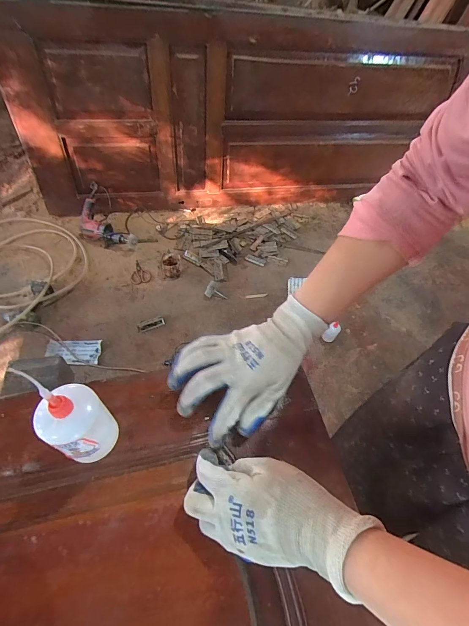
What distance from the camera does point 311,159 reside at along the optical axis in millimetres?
1770

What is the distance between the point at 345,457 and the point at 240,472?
1.076 feet

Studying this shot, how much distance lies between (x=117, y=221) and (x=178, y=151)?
1.750 feet

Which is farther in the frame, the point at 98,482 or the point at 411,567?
the point at 98,482

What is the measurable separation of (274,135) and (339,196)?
1.900ft

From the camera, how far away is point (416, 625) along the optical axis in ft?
0.59

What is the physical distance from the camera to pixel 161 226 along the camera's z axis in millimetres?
1784

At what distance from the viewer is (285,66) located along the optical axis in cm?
144.4

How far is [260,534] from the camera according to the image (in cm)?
25.3

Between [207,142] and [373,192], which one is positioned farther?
[207,142]

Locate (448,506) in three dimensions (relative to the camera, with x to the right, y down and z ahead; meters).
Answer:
(0.255, 0.231, 0.370)

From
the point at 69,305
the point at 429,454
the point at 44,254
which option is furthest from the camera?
the point at 44,254

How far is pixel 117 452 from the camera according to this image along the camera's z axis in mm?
333

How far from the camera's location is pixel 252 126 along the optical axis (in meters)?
1.62

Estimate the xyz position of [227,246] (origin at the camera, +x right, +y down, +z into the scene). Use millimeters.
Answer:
(-39, -350, 1638)

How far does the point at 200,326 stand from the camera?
4.452 ft

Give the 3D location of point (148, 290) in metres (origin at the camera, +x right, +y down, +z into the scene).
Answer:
(-0.405, -0.104, 1.454)

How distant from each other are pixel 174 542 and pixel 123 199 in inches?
70.35

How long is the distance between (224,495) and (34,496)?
0.678 feet

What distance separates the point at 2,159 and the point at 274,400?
8.861 feet

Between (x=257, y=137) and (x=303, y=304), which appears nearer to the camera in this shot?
(x=303, y=304)

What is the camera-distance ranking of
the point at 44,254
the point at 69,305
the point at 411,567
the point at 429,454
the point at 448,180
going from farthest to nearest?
the point at 44,254
the point at 69,305
the point at 429,454
the point at 448,180
the point at 411,567

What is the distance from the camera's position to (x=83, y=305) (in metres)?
1.38
